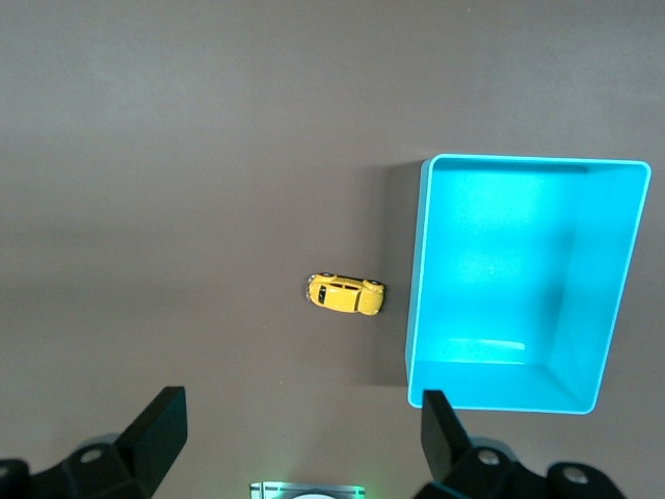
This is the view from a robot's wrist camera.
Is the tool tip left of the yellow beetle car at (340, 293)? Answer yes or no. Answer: Yes
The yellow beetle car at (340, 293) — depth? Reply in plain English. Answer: Estimated at 54.9 centimetres.
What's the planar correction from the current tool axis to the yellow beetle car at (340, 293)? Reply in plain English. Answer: Go 2.2 centimetres to the right and 4.3 centimetres down.
